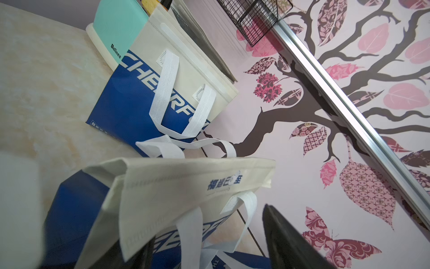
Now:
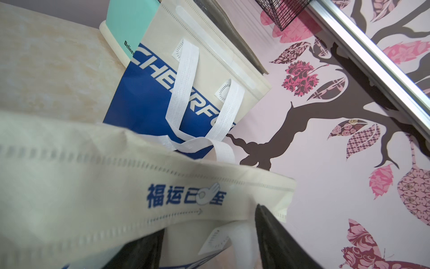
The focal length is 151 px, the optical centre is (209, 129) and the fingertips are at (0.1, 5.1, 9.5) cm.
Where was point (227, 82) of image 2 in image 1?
[202, 86]
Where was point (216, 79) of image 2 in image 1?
[193, 83]
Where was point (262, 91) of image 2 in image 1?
[231, 95]
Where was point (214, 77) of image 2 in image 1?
[192, 81]
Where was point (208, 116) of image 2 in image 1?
[186, 114]
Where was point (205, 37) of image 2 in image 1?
[184, 49]
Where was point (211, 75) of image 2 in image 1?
[189, 80]
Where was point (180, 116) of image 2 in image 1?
[161, 113]
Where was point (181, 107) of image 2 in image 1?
[163, 105]
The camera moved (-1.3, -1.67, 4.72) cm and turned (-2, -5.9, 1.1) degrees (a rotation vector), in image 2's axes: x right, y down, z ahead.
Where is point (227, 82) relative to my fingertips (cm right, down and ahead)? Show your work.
Match in image 1: (202, 86)
Lens distortion: small
Without the rotation = (202, 86) rotated by (2, 5.9, -1.1) degrees = (217, 80)
Parallax in x = 217 - 227 = -10 px
Pixels from centre = 217 - 209 = 8 px
Depth = (focal length * move right - pixels from centre * move ahead) / parallax = (151 * (-1.3) - 8 * 4.72) / (-10) = (-196.3 - 37.76) / (-10) = -234.06 / (-10) = 23.4 cm
Right of the camera ~ 2.8 cm
Down from the camera ~ -6.8 cm
Offset = (right, down, depth) - fingertips = (2.8, -6.8, 23.4) - (0.1, 5.1, 9.5) = (2.7, -11.9, 13.9) cm
Between the fingers? no
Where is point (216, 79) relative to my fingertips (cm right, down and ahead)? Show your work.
Match in image 1: (193, 83)
Lens distortion: small
Without the rotation = (193, 83) rotated by (2, 5.9, -1.1) degrees = (208, 78)
Parallax in x = 208 - 216 = -8 px, too small to triangulate
Depth by eye ~ 23.4 cm
Right of the camera ~ 1.0 cm
Down from the camera ~ -7.2 cm
Offset = (right, down, depth) - fingertips = (1.0, -7.2, 23.4) - (0.1, 5.1, 9.5) = (0.9, -12.3, 13.9) cm
Between the fingers? no
